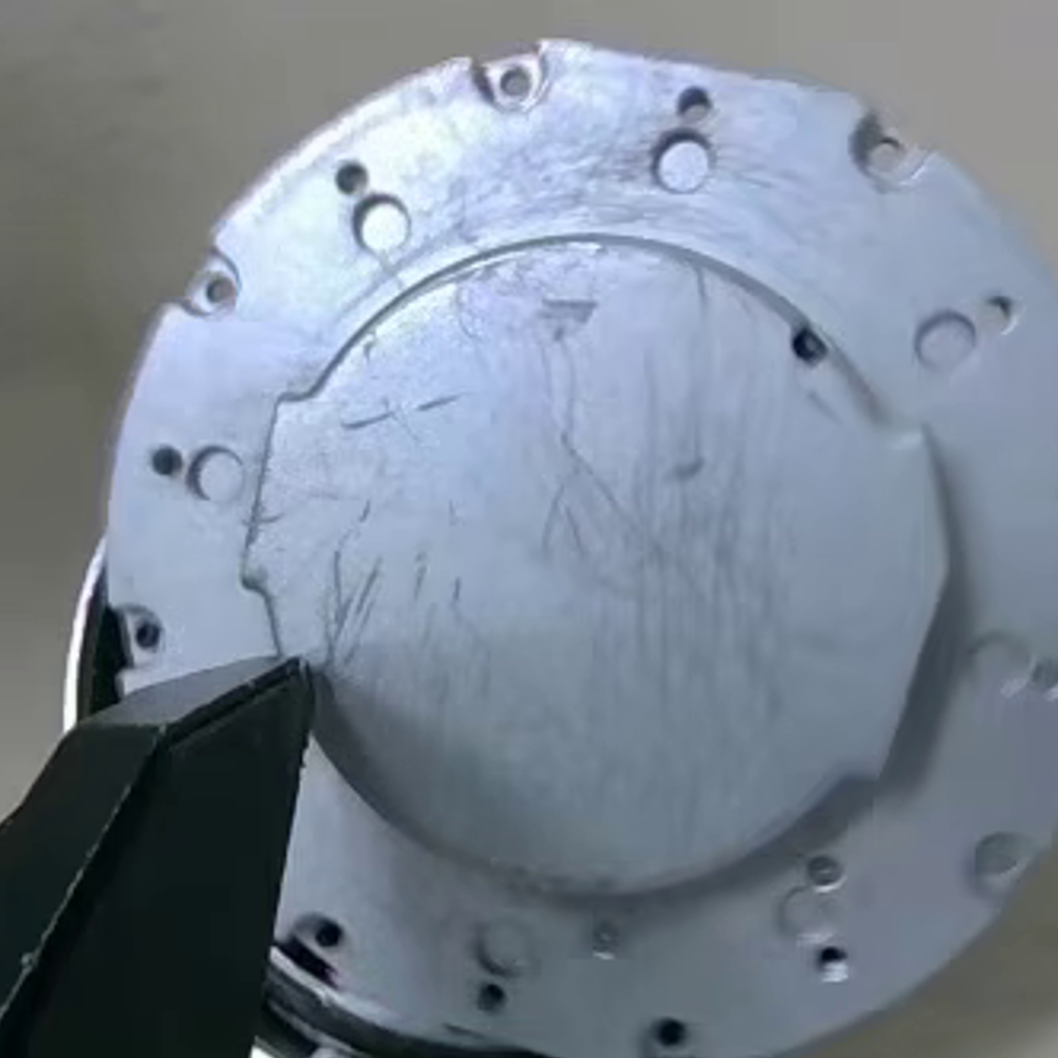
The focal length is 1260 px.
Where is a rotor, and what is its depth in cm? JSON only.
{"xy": [610, 568], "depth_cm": 9.7}
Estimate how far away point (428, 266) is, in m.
0.102
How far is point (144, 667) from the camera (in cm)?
10.6
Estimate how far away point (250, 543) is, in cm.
10.4
